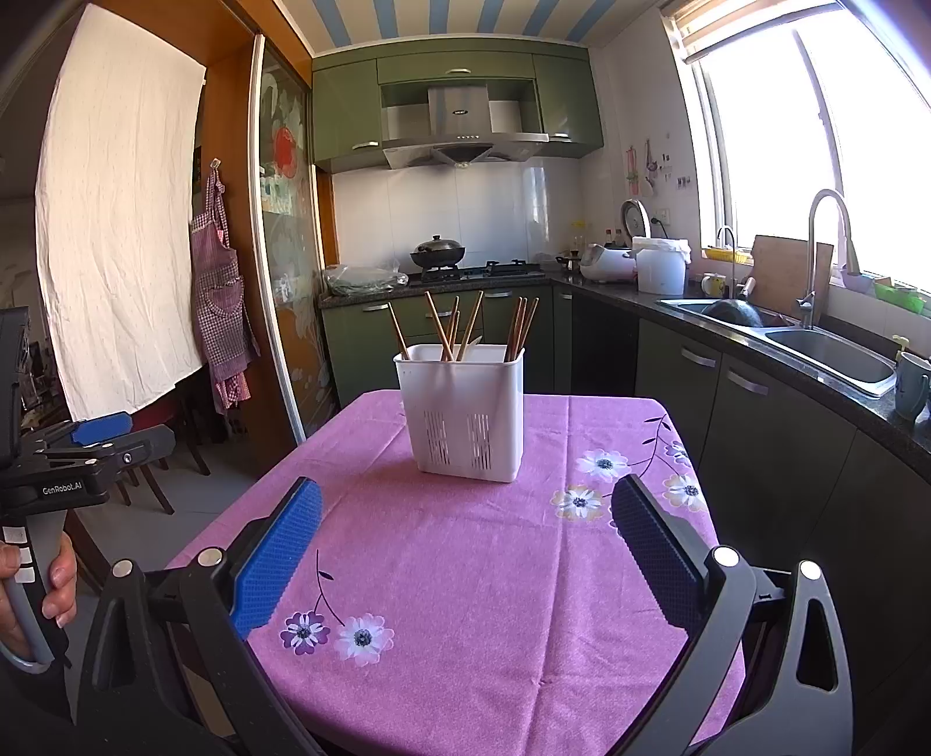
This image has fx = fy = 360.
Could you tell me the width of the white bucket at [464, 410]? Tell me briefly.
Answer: 14.1 centimetres
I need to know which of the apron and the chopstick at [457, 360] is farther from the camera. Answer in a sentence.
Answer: The apron is farther.
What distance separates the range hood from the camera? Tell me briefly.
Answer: Maybe 162.5 centimetres.
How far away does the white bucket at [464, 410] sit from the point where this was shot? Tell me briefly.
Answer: Approximately 40.2 centimetres.
